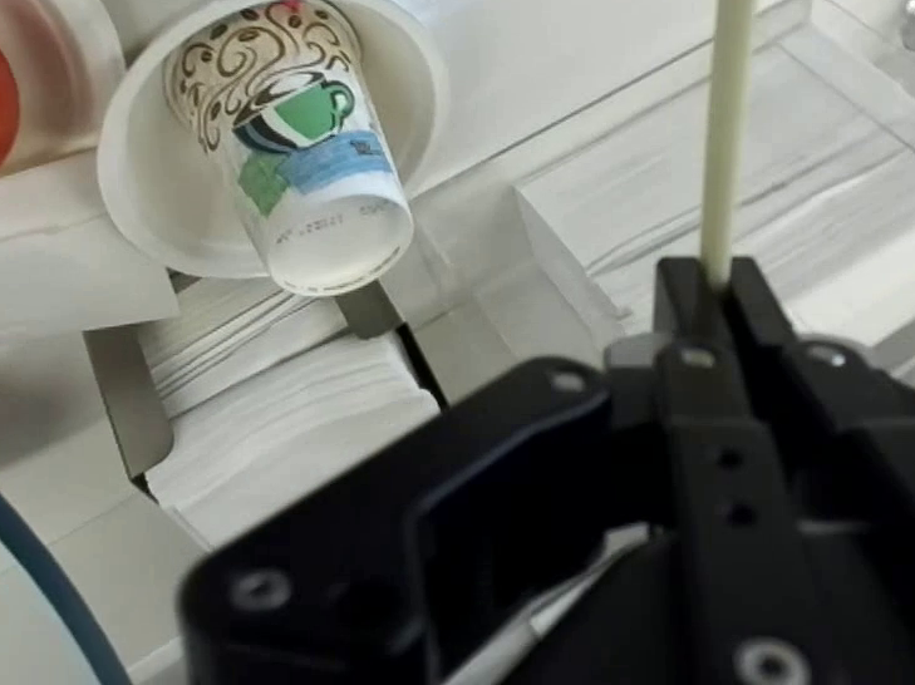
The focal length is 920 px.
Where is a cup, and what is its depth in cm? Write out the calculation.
Pixel: (265, 93)
Opposite edges: (228, 190), (371, 106)
Apparent size = √((371 - 228)² + (190 - 106)²) = 166 px
Real size ≈ 6.8 cm
Depth = focal length × real size / apparent size = 920 × 6.8 / 166 = 37.7 cm
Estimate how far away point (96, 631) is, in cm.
31.5
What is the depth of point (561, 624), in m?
0.085
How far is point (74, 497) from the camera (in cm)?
55.9
